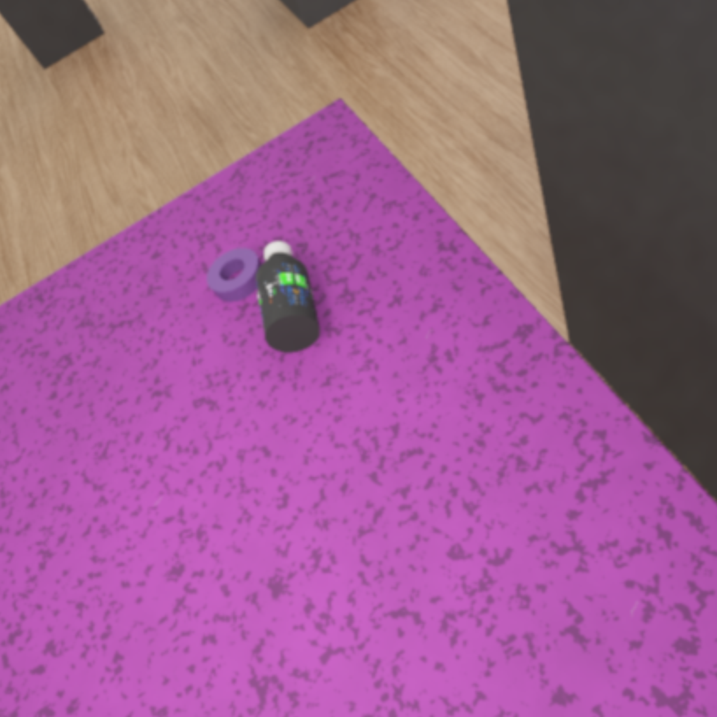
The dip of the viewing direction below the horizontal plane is 50°.
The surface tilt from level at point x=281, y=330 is 89°.
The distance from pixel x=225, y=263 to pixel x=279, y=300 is 15.1 centimeters.
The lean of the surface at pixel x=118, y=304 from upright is 90°.
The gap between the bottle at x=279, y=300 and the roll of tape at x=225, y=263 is 1.6 centimeters.
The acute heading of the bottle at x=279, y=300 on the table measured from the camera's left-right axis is 78°.
